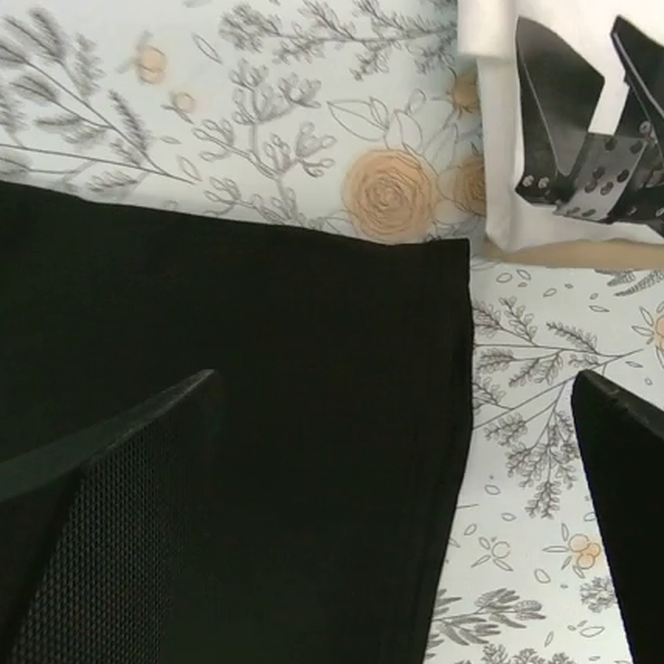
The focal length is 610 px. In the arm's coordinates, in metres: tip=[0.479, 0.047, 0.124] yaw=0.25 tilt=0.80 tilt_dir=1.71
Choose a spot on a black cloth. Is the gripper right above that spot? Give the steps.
Black cloth: pixel (62, 307)
Where the gripper would land: (372, 333)
Gap right in the image: about -0.122 m
Gap up in the image: about 0.012 m
Image right, in the arm's axes = (cos(yaw), sin(yaw)) = (cos(0.25), sin(0.25)) = (0.969, 0.247)
Image up, in the arm's axes = (-sin(yaw), cos(yaw)) = (-0.247, 0.969)
Move = gap right * image right + gap up * image up = -0.122 * (0.969, 0.247) + 0.012 * (-0.247, 0.969) = (-0.121, -0.019) m
New position = tip + move = (0.479, 0.047) + (-0.121, -0.019) = (0.358, 0.028) m
Length of the move = sqrt((-0.121)^2 + (-0.019)^2) = 0.122 m
Lined up (within 0.02 m)? 0.122 >= 0.02, so no
